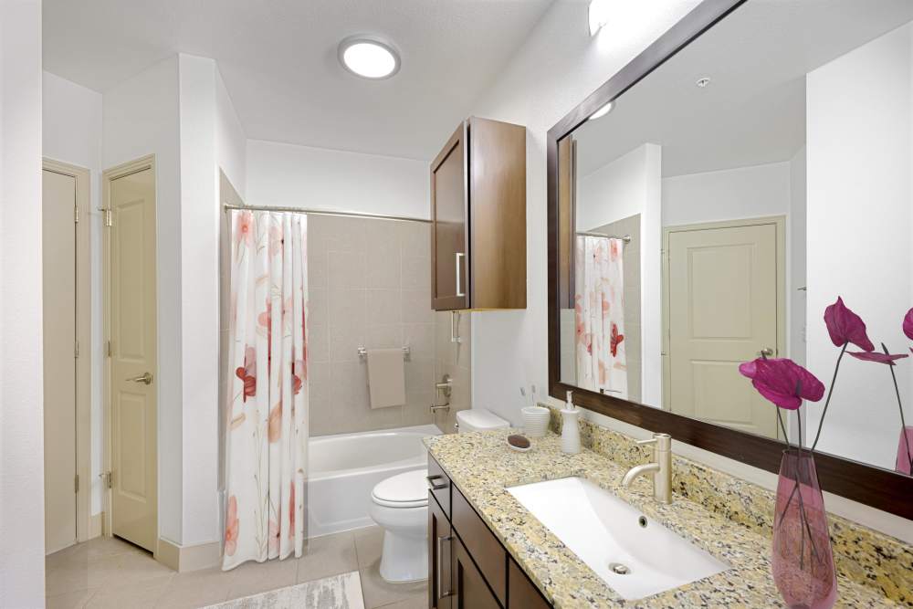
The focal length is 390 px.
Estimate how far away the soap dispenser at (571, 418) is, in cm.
132.4
